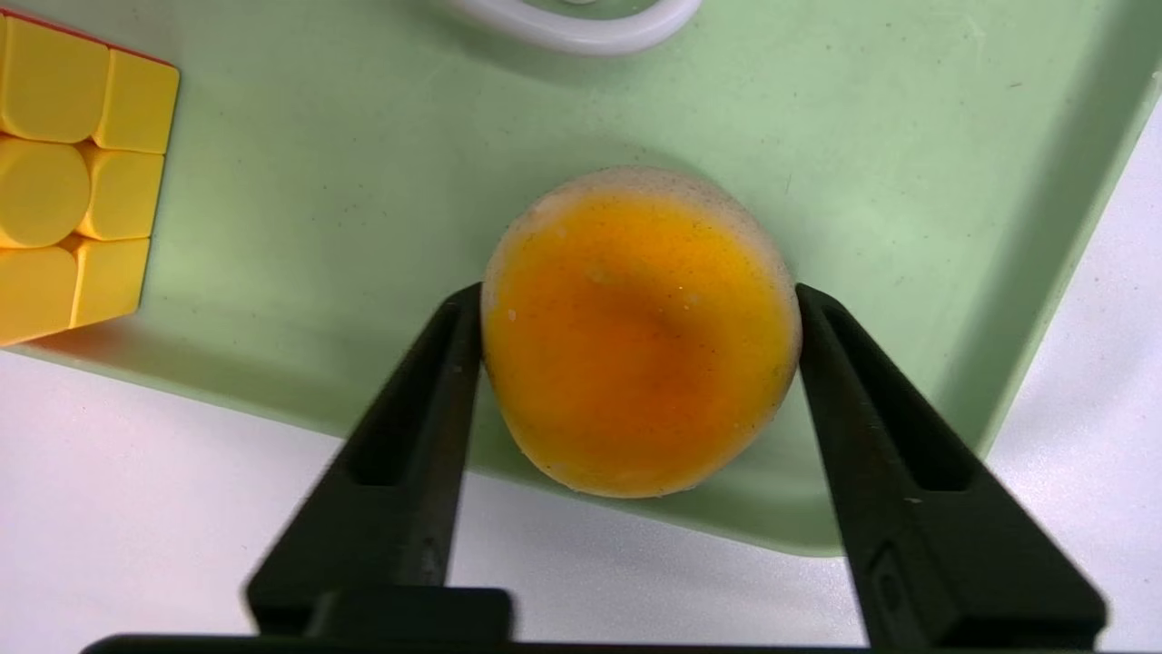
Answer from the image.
Judging by the image, how wide do you think the small orange-yellow bun at [643, 330] is? Answer in a sentence. -> Side to side, the width of the small orange-yellow bun at [643, 330] is about 60 mm.
Does the small orange-yellow bun at [643, 330] or the green tray at [913, 128] sit farther from the camera? Answer in a sentence. -> Between the small orange-yellow bun at [643, 330] and the green tray at [913, 128], the one lying at greater depth is the green tray.
